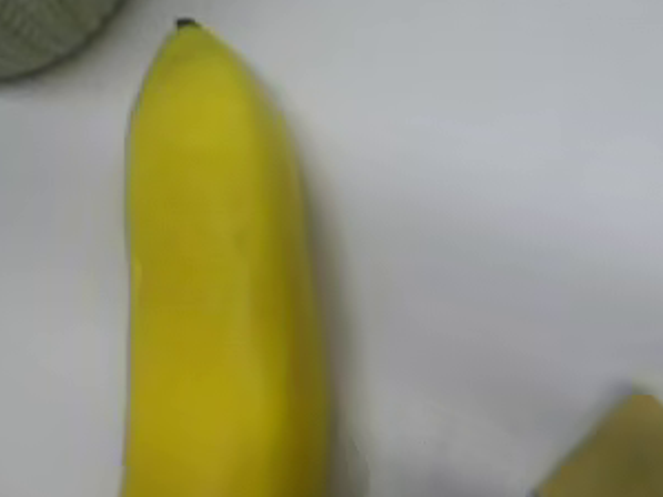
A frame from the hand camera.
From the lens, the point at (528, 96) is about 22.6 centimeters away.
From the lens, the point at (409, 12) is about 23.5 centimeters away.
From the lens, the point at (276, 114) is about 21.5 centimeters away.
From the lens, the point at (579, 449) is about 20.0 centimeters away.
